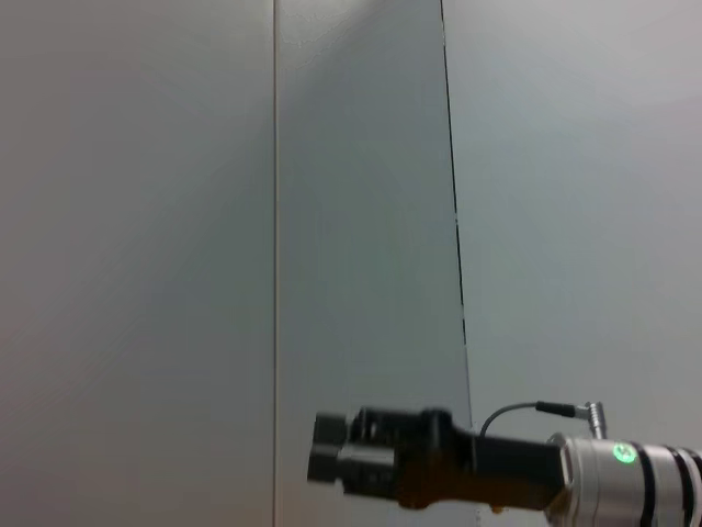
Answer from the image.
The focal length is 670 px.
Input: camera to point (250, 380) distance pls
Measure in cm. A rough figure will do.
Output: 63 cm
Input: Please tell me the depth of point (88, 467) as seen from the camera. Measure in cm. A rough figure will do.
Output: 49 cm
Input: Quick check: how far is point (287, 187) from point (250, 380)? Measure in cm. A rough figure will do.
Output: 22 cm
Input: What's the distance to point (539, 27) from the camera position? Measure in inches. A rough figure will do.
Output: 40 in
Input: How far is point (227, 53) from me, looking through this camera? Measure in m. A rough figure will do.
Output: 0.69 m
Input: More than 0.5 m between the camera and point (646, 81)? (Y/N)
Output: Y
